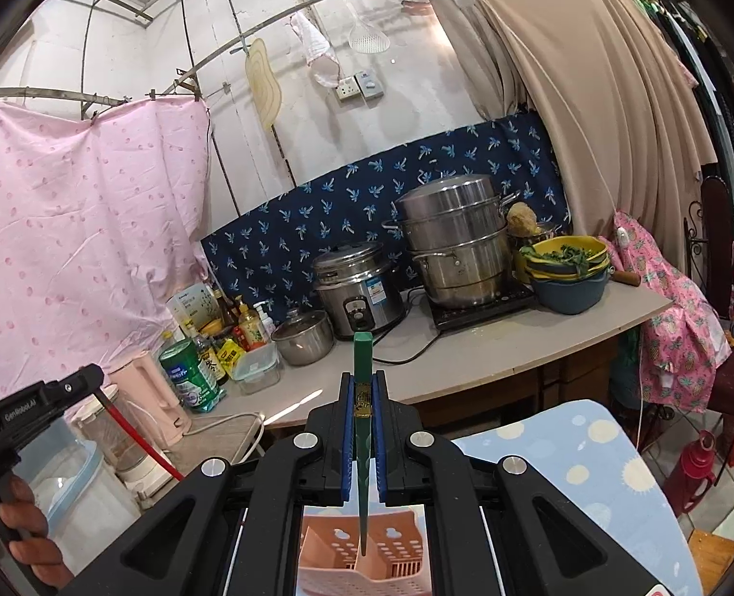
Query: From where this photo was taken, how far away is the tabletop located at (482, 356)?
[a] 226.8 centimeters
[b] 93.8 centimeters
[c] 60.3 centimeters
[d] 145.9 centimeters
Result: c
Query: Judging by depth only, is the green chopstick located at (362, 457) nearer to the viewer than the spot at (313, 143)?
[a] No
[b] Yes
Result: b
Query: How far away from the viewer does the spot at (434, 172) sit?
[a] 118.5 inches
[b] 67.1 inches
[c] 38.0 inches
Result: c
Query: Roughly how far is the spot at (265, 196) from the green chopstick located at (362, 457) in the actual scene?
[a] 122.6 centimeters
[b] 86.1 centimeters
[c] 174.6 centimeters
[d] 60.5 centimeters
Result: a
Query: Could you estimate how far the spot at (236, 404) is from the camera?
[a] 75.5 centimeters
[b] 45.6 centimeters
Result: a
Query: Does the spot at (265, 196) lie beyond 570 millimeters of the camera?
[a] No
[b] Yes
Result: b
